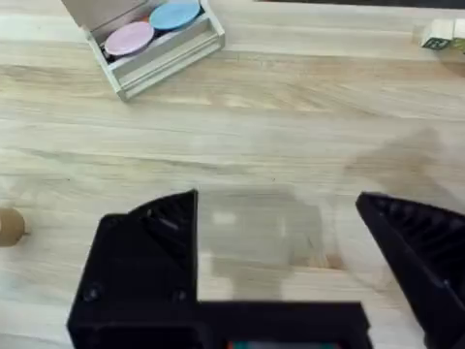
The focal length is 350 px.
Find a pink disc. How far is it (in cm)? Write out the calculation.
Position in the image: (129, 36)
Edge pixels: (105, 51), (152, 27)
Size in the image = √((152 − 105)² + (51 − 27)²) = 53 px
True size ≈ 8.1 cm
Depth = focal length × true size / size in the image = 350 × 8.1 / 53 = 53.5 cm
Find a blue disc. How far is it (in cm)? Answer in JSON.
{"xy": [175, 15], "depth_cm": 54.3}
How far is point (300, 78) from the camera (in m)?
0.546
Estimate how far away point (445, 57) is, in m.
0.533
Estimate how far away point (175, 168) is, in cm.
53.8
